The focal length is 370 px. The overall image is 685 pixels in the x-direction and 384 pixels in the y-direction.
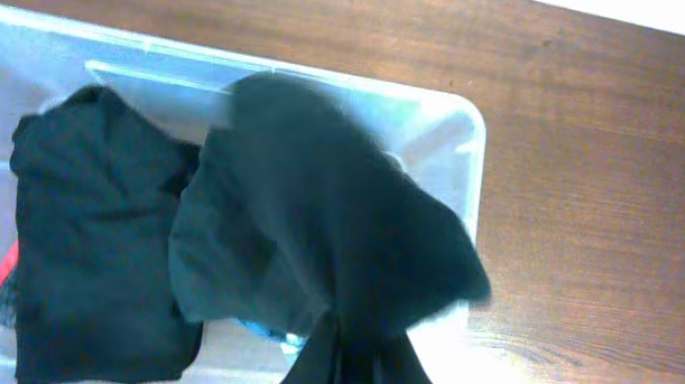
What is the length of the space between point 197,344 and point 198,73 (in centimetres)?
22.0

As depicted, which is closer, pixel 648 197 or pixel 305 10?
pixel 305 10

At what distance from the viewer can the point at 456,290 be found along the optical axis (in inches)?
3.49

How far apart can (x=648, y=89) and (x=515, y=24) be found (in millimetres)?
194

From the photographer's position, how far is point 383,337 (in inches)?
2.92

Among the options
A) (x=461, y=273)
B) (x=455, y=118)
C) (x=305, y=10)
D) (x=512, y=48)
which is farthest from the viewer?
(x=512, y=48)

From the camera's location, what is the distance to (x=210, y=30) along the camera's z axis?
0.38 meters

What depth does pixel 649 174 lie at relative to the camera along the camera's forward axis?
1.437 ft

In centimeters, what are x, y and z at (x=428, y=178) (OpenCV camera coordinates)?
(7.6, -1.2, 31.9)

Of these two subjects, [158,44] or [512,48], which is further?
[512,48]

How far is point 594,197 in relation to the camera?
16.66 inches

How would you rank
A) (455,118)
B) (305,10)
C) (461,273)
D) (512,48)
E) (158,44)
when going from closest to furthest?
(461,273), (158,44), (455,118), (305,10), (512,48)

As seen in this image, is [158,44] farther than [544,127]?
No

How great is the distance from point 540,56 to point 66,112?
0.49m

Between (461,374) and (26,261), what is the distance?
403mm

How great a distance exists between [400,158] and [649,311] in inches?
13.70

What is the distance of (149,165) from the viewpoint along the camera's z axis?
0.954 ft

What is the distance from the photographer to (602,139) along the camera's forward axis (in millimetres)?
433

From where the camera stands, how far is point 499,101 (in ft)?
1.37

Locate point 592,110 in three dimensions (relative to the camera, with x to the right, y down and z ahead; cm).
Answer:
(30.4, -10.0, 43.6)

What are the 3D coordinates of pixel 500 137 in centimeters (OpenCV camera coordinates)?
(18.1, -6.3, 41.3)

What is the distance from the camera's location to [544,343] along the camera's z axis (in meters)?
0.39

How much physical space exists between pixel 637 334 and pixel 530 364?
5.47 inches
